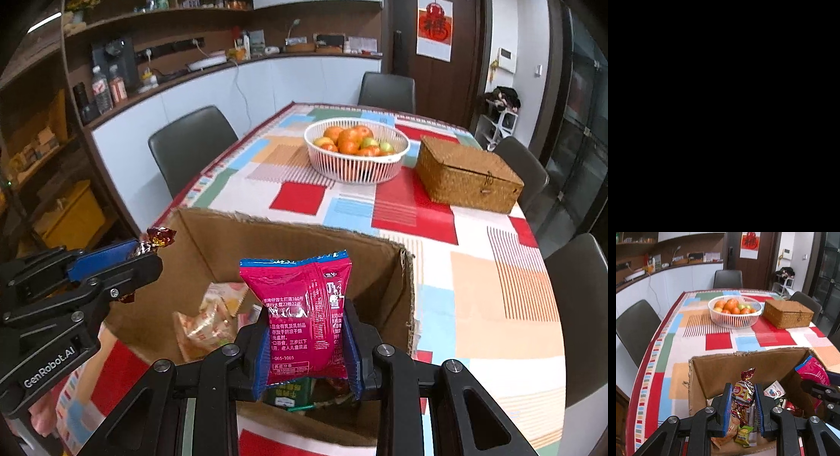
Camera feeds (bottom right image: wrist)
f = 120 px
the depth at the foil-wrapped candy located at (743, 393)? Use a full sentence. The camera sees the foil-wrapped candy located at (743, 393) at a depth of 10.7 centimetres.
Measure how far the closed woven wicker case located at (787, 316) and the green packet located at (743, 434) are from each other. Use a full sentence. The Euclidean distance from the closed woven wicker case located at (787, 316) to the green packet located at (743, 434) measures 50.3 centimetres.
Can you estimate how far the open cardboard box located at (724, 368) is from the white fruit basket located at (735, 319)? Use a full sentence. The white fruit basket located at (735, 319) and the open cardboard box located at (724, 368) sit about 31.3 centimetres from each other.
